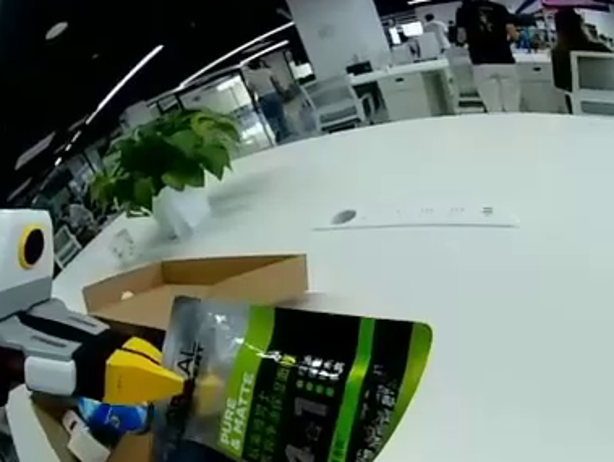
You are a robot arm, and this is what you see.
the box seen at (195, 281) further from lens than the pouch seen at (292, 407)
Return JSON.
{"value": true}
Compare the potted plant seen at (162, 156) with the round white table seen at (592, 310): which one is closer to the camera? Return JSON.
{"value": "round white table"}
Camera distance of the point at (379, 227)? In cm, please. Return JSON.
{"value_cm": 45.9}
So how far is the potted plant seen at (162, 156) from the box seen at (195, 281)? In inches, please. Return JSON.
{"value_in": 13.6}
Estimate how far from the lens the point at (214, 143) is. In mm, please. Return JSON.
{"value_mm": 727}
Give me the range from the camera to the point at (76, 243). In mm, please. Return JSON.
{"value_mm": 4319}
